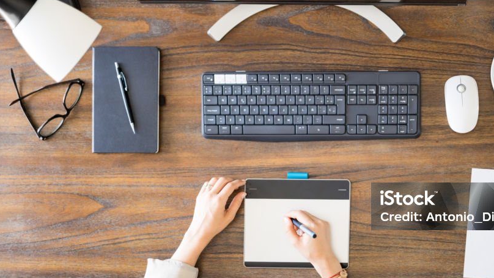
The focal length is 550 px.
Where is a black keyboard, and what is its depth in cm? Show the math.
Location: (310, 105)
Opposite edges: (203, 107), (419, 105)
Size in pixels = sqrt((419 - 203)^2 + (107 - 105)^2) = 216 px
Physical size: about 41.9 cm
Depth = focal length * physical size / size in pixels = 550 * 41.9 / 216 = 106.7 cm
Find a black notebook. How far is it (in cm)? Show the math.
Location: (112, 100)
Opposite edges: (124, 151), (126, 47)
Size in pixels = sqrt((126 - 124)^2 + (151 - 47)^2) = 104 px
Physical size: about 20.4 cm
Depth = focal length * physical size / size in pixels = 550 * 20.4 / 104 = 107.9 cm
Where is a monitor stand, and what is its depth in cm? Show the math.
Location: (255, 9)
Opposite edges: (217, 21), (405, 33)
Size in pixels = sqrt((405 - 217)^2 + (33 - 21)^2) = 188 px
Physical size: about 36.8 cm
Depth = focal length * physical size / size in pixels = 550 * 36.8 / 188 = 107.7 cm
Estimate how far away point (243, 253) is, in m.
1.07
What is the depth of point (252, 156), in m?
1.07
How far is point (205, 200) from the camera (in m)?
1.05
